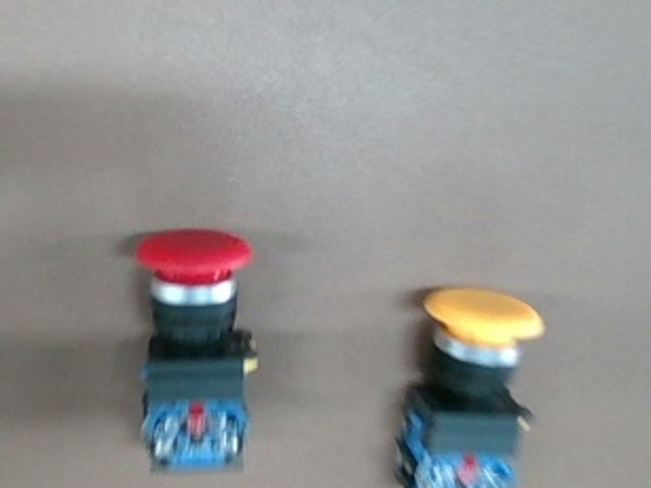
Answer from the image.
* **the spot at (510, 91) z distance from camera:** 30.1 cm
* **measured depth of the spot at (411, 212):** 30.2 cm
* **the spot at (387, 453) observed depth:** 31.9 cm
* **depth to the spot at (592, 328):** 32.6 cm
